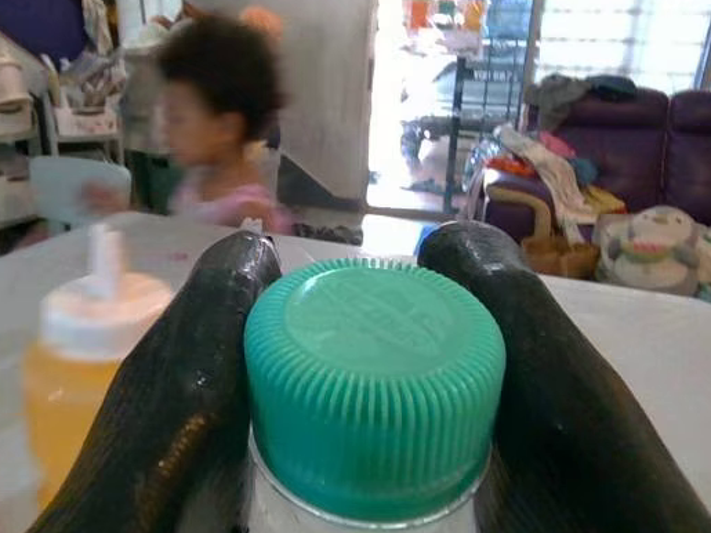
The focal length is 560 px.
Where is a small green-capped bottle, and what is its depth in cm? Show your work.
Location: (372, 408)
Opposite edges: (250, 401), (500, 401)
Span in the image = 500 - 250 = 250 px
Physical span: about 2.7 cm
Depth = focal length * physical span / span in the image = 560 * 2.7 / 250 = 6.0 cm
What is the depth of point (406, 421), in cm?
5.6
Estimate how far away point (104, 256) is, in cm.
17.1
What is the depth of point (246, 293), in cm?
7.3
